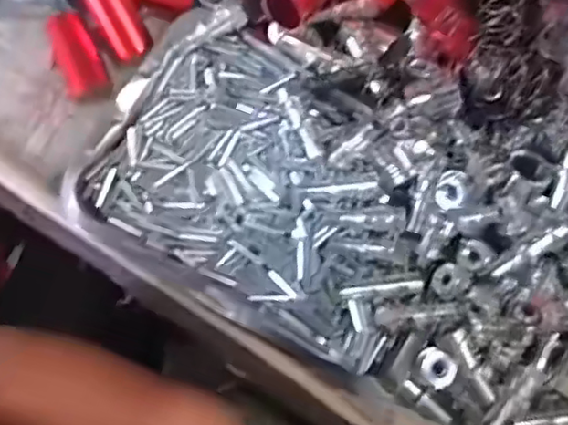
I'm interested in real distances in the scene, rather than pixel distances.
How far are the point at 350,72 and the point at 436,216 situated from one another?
11.1 cm

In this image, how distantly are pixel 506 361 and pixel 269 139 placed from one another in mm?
208

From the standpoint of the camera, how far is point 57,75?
1.443 ft

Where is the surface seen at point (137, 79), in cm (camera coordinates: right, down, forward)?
(-10.0, -9.1, 40.9)

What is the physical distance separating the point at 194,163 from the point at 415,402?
214mm

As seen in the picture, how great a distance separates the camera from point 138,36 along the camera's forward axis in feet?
1.393

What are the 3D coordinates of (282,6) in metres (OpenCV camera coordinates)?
(-0.001, -0.131, 0.380)

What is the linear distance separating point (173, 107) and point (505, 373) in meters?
0.281

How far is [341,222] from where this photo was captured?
1.309 ft

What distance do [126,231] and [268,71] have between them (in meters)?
0.147

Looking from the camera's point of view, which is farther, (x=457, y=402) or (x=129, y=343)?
(x=129, y=343)

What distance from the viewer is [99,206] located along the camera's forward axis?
1.327ft

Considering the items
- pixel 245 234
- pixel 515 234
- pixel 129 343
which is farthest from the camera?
pixel 129 343

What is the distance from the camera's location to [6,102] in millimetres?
439

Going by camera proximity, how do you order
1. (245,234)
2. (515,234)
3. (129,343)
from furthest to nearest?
1. (129,343)
2. (245,234)
3. (515,234)

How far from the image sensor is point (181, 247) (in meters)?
0.410

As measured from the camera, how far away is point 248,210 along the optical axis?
1.357ft

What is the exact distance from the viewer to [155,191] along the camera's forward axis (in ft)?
1.353

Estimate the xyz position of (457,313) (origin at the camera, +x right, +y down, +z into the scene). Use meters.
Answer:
(0.104, 0.060, 0.368)

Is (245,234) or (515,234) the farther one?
(245,234)

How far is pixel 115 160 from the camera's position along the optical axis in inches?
16.24

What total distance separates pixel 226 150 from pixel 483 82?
6.85 inches

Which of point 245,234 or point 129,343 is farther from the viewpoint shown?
point 129,343
